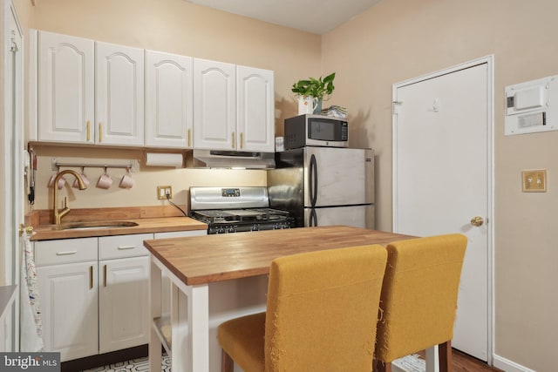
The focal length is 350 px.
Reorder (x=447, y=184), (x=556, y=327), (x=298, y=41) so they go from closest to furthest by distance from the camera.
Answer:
(x=556, y=327) → (x=447, y=184) → (x=298, y=41)

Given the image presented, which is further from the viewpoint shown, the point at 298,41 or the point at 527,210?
the point at 298,41

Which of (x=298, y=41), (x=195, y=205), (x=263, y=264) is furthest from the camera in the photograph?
(x=298, y=41)

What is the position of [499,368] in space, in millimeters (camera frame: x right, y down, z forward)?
(1463, 1211, 2309)

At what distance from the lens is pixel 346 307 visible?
1158 millimetres

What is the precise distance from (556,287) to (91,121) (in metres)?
3.23

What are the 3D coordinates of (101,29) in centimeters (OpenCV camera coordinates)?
(-148, -131, 290)

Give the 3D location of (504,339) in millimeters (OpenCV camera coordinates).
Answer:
(1489, 1014, 2295)

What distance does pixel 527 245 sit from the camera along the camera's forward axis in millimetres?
2174

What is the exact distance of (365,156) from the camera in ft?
10.7

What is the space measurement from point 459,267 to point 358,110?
2403mm

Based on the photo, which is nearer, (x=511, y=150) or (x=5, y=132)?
(x=5, y=132)

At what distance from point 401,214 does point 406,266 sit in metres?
1.90

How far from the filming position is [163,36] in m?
3.14

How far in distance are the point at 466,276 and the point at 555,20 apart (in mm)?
1719

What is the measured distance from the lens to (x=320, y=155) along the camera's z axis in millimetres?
3031

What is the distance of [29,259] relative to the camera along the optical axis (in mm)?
1847

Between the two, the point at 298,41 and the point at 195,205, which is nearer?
the point at 195,205

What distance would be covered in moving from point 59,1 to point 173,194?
1.78 meters

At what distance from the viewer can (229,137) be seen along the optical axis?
122 inches

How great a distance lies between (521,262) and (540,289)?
18cm

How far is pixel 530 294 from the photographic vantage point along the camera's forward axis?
215 centimetres

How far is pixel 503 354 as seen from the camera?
230 cm
